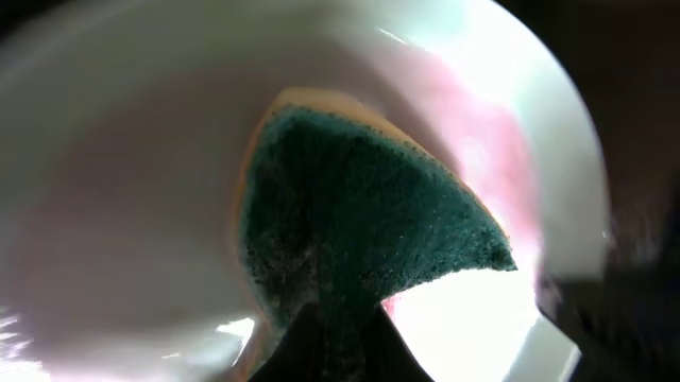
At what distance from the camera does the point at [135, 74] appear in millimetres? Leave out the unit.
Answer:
77
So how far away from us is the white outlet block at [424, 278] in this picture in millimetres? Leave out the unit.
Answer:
White outlet block not found.
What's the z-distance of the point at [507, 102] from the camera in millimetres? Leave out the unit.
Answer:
115
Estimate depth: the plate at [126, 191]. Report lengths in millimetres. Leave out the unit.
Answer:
85
